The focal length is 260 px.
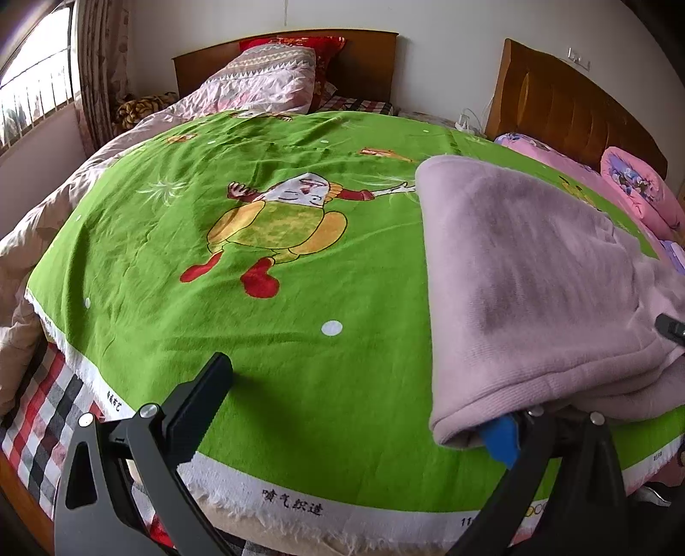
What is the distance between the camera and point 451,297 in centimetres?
9.5

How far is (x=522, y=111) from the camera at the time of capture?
0.968m

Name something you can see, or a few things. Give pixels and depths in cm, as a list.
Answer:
- green bedspread (256, 342): 11.4 cm
- mauve fleece pants (527, 278): 9.2 cm

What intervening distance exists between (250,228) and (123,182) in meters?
0.213

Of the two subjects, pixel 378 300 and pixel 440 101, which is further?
pixel 440 101

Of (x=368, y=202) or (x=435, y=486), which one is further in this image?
(x=368, y=202)

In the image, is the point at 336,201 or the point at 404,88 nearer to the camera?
the point at 336,201

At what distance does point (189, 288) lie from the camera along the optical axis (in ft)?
0.431

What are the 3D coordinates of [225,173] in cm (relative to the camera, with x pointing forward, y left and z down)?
(21.1, 10.4, -10.0)

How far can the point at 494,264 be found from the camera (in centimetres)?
9.5

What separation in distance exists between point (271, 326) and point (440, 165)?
0.136m

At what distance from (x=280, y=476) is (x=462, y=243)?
12.0 cm

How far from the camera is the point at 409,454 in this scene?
8.8 cm

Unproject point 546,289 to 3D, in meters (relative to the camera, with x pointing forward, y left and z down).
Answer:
(0.090, -0.089, 0.002)

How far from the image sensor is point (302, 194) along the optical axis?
195 mm

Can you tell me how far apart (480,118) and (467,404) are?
1.703 meters

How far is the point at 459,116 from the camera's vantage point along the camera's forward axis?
1.214m

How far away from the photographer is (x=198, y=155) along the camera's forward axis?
0.233 metres
